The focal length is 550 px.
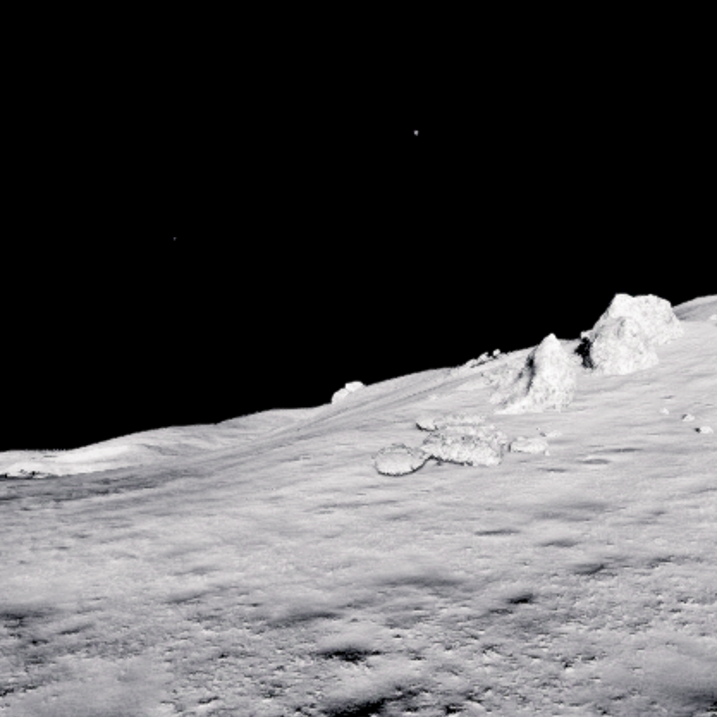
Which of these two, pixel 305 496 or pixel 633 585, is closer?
pixel 633 585

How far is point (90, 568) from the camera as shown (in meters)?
10.2

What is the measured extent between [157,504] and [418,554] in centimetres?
853

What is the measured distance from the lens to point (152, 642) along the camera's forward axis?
700 cm

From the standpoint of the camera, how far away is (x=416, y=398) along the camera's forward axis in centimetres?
2440

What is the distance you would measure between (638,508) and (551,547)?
243cm

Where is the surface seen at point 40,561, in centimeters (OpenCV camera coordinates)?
(-589, 384, 1099)

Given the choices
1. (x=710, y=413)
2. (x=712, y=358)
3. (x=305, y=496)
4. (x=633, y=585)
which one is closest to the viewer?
(x=633, y=585)

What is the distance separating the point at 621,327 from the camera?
19.9m

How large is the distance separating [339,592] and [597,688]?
3.79 meters

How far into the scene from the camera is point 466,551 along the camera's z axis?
8.69 m

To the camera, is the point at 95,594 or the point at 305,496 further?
the point at 305,496

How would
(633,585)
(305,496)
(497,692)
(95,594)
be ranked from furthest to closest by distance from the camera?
(305,496) > (95,594) > (633,585) > (497,692)

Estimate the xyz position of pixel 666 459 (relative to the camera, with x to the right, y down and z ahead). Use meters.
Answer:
(7.11, 2.37, 12.01)

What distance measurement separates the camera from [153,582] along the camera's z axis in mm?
9188

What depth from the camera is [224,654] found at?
6398 mm

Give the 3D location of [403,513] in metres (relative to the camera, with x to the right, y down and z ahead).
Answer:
(0.95, 3.14, 11.01)

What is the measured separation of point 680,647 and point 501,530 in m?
4.10

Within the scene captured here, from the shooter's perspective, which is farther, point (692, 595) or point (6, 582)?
point (6, 582)

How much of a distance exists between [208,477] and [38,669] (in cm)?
1091

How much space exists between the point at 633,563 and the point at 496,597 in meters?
2.20

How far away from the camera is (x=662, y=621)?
5.92 m

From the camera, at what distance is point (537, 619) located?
6301 millimetres
